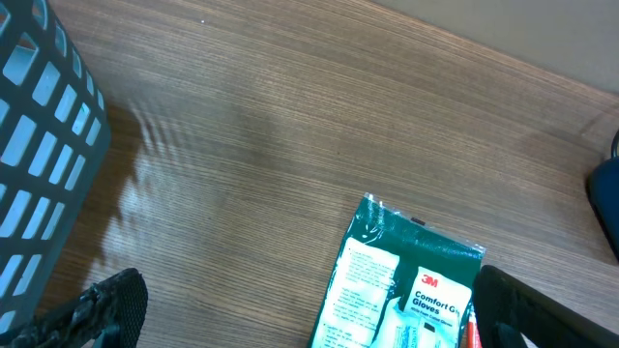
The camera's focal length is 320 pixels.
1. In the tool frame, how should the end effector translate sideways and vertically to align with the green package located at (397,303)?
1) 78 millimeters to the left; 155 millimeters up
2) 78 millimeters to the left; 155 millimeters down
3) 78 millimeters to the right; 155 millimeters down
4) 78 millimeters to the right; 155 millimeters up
3
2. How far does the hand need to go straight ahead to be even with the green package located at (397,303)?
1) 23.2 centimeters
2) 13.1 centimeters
2
